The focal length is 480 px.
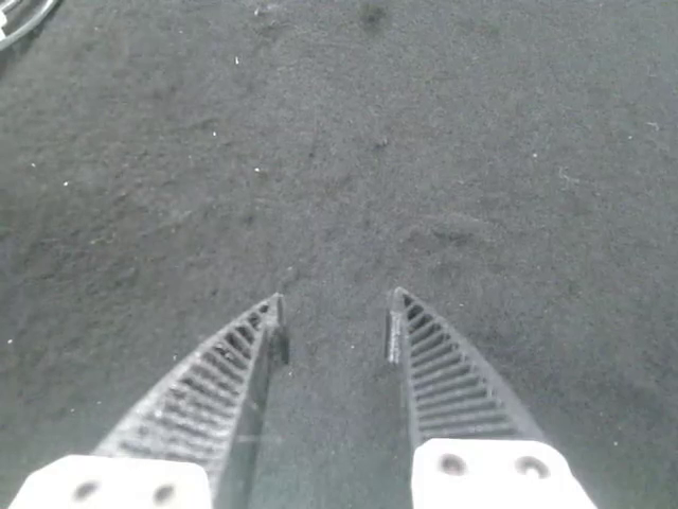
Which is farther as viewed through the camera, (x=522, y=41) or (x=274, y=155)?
(x=522, y=41)

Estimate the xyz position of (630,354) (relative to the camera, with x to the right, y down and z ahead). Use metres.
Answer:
(0.109, 0.039, 0.177)

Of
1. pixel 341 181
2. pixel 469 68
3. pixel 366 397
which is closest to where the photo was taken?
pixel 366 397

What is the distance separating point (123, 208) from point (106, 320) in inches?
1.84

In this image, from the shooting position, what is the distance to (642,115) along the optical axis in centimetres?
22.0

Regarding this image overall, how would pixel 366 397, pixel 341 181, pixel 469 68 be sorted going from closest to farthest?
pixel 366 397, pixel 341 181, pixel 469 68

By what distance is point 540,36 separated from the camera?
9.37 inches

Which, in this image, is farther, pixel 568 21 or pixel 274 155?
pixel 568 21

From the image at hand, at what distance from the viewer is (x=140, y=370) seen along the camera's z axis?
0.173m

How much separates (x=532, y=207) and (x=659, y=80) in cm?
10.0

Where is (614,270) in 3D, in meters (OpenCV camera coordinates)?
(0.111, 0.009, 0.190)

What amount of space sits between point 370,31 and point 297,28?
3.6cm

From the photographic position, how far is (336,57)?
231 mm

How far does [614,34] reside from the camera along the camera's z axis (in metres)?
0.240

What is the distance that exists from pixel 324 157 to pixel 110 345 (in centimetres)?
11.3

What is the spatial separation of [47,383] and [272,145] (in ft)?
0.412

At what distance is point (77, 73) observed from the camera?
225mm

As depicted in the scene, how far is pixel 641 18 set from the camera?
24.4 cm

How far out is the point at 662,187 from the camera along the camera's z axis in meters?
0.206

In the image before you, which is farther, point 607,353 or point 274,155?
point 274,155

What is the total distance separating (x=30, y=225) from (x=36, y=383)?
64 millimetres

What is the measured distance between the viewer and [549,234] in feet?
0.643

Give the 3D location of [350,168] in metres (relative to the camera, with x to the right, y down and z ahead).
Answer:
(0.007, -0.034, 0.207)
